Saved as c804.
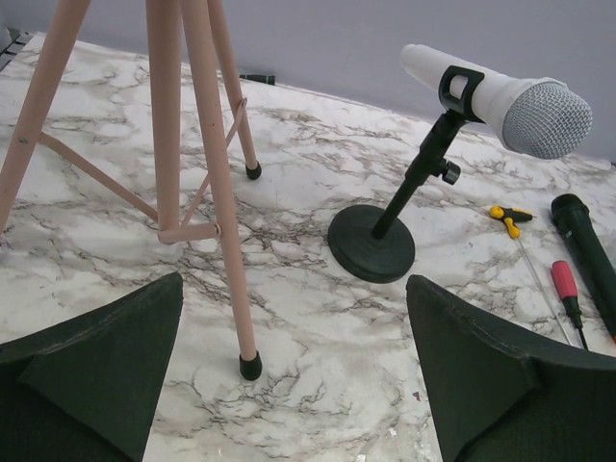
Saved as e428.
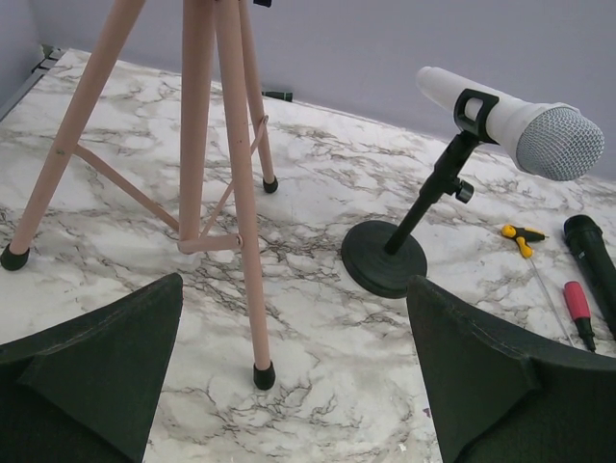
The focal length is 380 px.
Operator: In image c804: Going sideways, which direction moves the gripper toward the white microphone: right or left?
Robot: Right
